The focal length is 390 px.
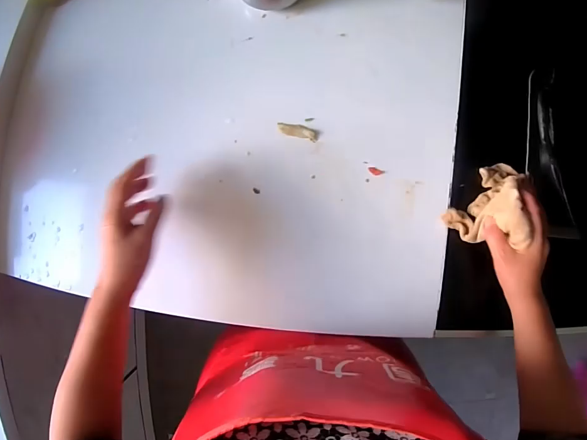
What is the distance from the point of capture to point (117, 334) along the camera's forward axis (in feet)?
1.165

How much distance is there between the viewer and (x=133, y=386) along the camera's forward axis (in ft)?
3.667

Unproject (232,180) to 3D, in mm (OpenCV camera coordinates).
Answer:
(-77, -47, 471)

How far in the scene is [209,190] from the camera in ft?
1.542

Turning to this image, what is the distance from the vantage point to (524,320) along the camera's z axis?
374 mm

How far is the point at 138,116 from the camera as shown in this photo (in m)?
0.472

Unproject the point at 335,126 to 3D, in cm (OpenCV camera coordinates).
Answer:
(4.9, -11.6, 46.8)

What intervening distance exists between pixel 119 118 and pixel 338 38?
0.311 m

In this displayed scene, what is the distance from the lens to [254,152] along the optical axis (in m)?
0.470

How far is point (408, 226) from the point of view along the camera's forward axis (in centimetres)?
46.4

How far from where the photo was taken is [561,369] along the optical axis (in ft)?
1.099

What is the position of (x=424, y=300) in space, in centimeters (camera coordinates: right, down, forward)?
(16.2, 10.4, 46.1)

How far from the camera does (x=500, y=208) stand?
40.5cm
